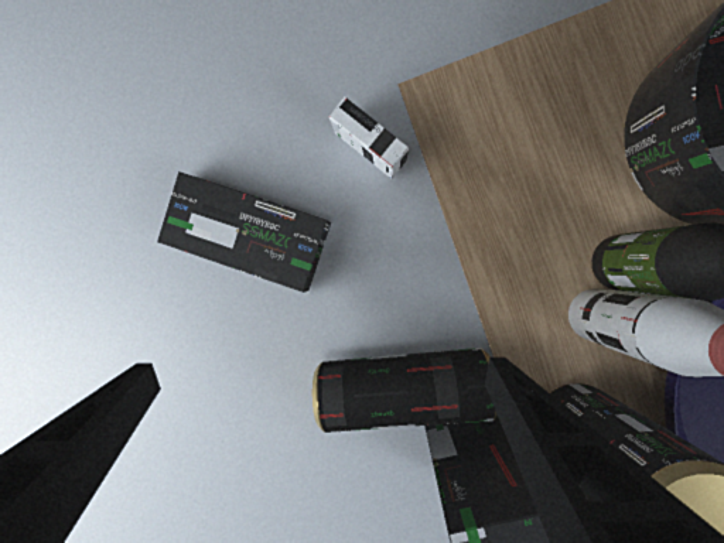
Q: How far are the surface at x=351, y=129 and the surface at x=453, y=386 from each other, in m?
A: 0.201
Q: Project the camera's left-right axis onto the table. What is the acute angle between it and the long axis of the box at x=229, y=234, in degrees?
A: 18
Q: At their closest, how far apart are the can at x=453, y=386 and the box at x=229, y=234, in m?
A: 0.057
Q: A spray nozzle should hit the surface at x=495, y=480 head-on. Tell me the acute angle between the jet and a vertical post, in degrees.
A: 90
